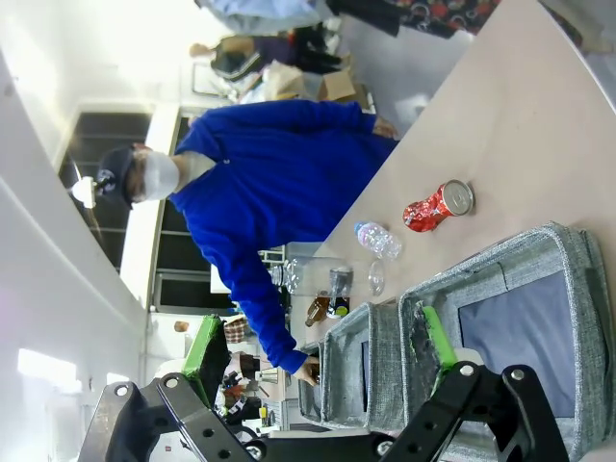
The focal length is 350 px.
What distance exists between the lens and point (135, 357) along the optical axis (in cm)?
465.2

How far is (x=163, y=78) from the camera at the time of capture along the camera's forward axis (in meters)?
4.416

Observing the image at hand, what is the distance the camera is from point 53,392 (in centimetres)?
218.7

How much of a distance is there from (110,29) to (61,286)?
292.1 centimetres

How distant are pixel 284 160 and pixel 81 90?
4.688m

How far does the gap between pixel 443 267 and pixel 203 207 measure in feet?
2.367

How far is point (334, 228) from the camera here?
1.069 metres

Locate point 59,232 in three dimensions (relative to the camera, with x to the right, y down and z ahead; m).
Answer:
(-2.396, -0.055, 2.786)

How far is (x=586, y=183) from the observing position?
11.00 inches

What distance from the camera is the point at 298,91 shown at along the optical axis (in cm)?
234.4

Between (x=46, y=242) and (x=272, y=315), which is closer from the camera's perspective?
(x=272, y=315)

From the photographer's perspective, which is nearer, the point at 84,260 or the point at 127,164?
the point at 127,164

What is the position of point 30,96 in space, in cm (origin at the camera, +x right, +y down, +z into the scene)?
(-306.2, -155.6, 276.5)

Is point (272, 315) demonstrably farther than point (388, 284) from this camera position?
Yes

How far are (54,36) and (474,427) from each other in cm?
471.3

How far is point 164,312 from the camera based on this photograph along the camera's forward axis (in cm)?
596.4

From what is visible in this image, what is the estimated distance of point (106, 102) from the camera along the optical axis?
4473 millimetres

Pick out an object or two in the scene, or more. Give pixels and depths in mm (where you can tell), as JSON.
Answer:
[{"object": "red can", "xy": [438, 205], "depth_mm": 466}, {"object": "basket", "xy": [500, 265]}]
